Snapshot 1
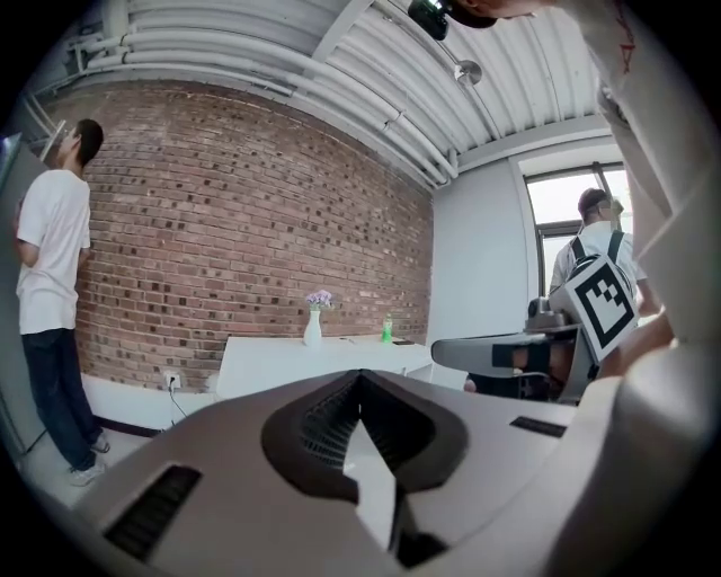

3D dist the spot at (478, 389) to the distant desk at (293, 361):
0.708 metres
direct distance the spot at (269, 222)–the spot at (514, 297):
2.048 metres
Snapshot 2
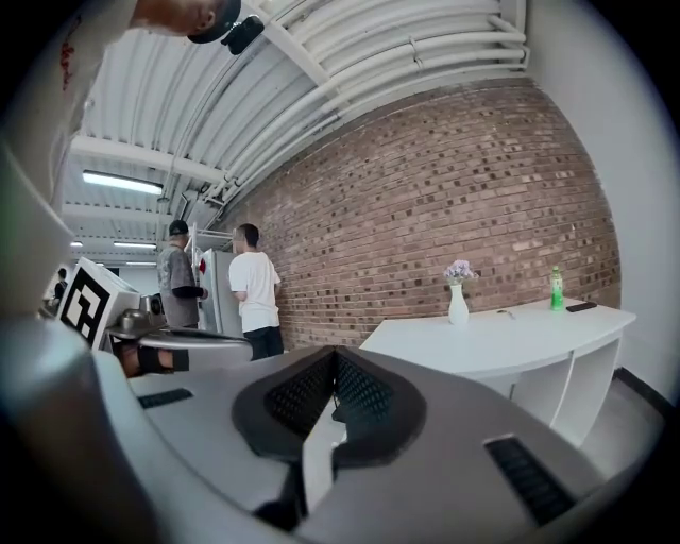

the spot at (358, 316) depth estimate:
1.180 metres
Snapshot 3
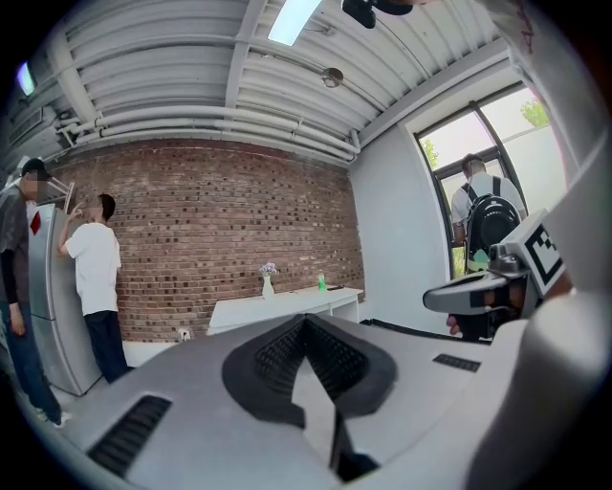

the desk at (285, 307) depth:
0.950 metres
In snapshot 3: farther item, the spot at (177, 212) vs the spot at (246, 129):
The spot at (246, 129)
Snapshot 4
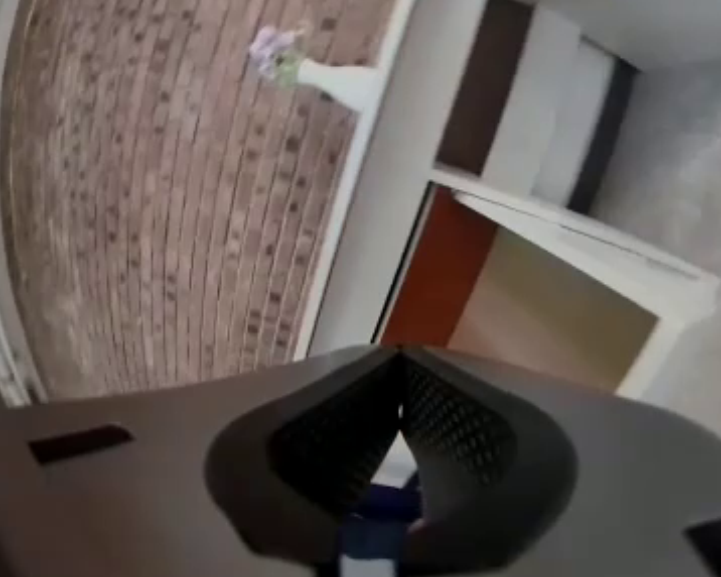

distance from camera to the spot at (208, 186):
0.907 metres
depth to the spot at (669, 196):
0.488 metres
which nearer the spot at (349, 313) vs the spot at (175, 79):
The spot at (349, 313)
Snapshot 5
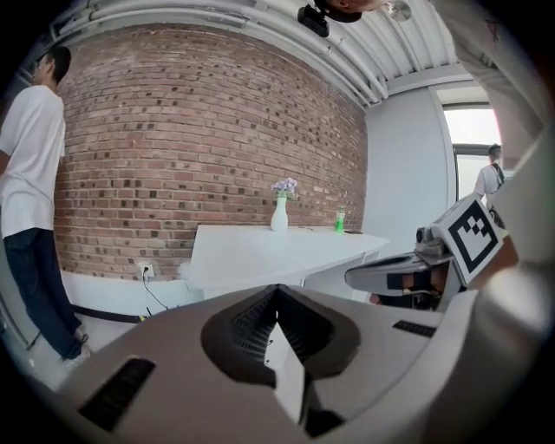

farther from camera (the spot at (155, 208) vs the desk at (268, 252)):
The spot at (155, 208)
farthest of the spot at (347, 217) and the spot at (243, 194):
The spot at (347, 217)
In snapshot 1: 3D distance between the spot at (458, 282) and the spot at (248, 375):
1.934 metres
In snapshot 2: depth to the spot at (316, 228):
1.389 metres
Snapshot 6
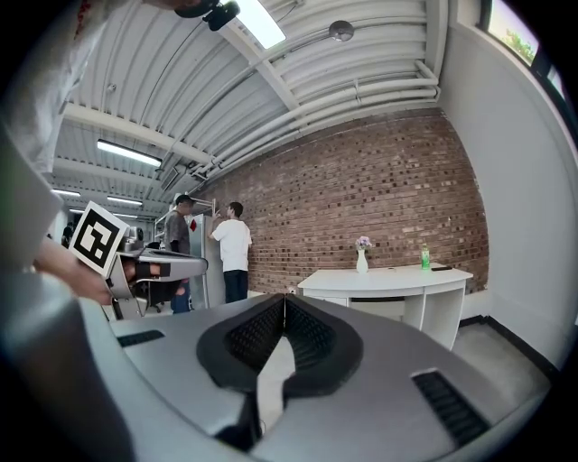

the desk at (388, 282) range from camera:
0.716 metres
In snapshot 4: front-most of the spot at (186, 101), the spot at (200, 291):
The spot at (186, 101)
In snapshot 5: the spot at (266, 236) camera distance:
0.642 metres
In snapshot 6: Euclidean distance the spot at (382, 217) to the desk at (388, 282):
0.715 metres
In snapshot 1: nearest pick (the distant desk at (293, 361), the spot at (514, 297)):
The distant desk at (293, 361)
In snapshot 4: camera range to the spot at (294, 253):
0.994 metres
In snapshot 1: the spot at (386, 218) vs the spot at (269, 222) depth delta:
0.573 metres
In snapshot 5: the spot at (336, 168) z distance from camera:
1.236 metres
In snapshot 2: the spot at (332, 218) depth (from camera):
1.305 metres
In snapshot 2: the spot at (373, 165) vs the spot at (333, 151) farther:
The spot at (333, 151)
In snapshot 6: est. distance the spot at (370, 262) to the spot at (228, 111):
2.618 metres
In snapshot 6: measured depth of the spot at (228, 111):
1.504 metres
